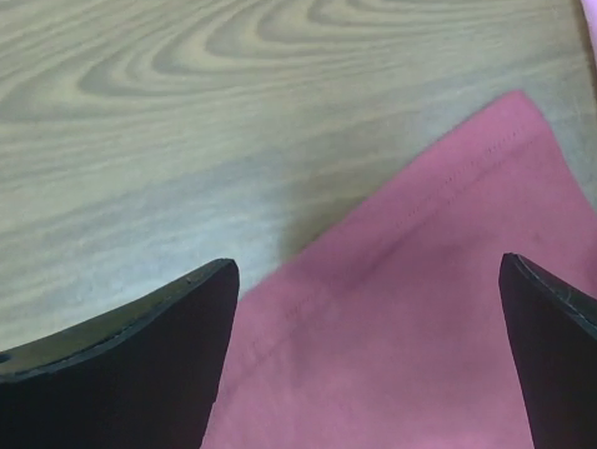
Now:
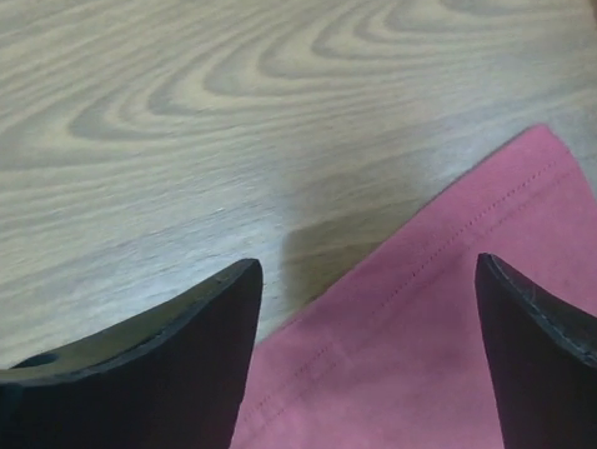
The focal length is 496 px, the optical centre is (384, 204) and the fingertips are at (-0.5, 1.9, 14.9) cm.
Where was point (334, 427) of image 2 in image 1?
[321, 366]
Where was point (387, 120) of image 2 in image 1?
[376, 83]
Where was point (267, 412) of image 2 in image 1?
[259, 350]
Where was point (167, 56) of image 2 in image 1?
[172, 19]
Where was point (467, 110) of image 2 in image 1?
[450, 75]
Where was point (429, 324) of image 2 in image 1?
[411, 271]
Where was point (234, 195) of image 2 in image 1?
[232, 150]
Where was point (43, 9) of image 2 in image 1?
out of view
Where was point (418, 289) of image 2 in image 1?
[402, 239]
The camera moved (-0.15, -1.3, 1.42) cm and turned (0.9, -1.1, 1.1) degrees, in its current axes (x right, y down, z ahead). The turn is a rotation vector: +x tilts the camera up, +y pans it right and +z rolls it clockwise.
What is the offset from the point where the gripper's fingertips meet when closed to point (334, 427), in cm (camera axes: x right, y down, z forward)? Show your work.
Match in image 1: (321, 366)
Lens distortion: small
With the camera's turn undone = (321, 366) rotated by (-0.9, 1.1, -1.1) degrees = (334, 375)
Shift in y = 375 - 427 = -52 px
Pixels from centre = 375 - 204 = 171 px
Depth = (focal length * move down - pixels from centre * move ahead) / shift = (496 * (-1.3) - 171 * 1.42) / (-52) = (-644.8 - 242.82) / (-52) = -887.62 / (-52) = 17.1 cm
Right of the camera = (x - centre x) * depth / focal length = (334 - 384) * 17.1 / 496 = -1.7 cm
Down from the camera = (y - centre y) * depth / focal length = (427 - 204) * 17.1 / 496 = 7.7 cm
Offset = (right, down, depth) - fingertips = (-1.7, 7.7, 17.1) - (-0.5, 1.9, 14.9) = (-1.2, 5.8, 2.2) cm
Would closing now pinch that exact spot? no
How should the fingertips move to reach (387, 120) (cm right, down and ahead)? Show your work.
Match in image 1: (376, 83)
Lens distortion: small
With the camera's turn undone = (376, 83) rotated by (-0.9, 1.1, -1.1) degrees = (383, 91)
Shift in y = 91 - 120 = -29 px
Pixels from centre = 91 - 204 = -113 px
Depth = (focal length * move down - pixels from centre * move ahead) / shift = (496 * (-1.3) - (-113) * 1.42) / (-29) = (-644.8 - (-160.46)) / (-29) = -484.34 / (-29) = 16.7 cm
Right of the camera = (x - centre x) * depth / focal length = (387 - 384) * 16.7 / 496 = 0.1 cm
Down from the camera = (y - centre y) * depth / focal length = (120 - 204) * 16.7 / 496 = -2.8 cm
Offset = (right, down, depth) - fingertips = (0.1, -2.8, 16.7) - (-0.5, 1.9, 14.9) = (0.6, -4.7, 1.8) cm
Would closing now pinch that exact spot? no
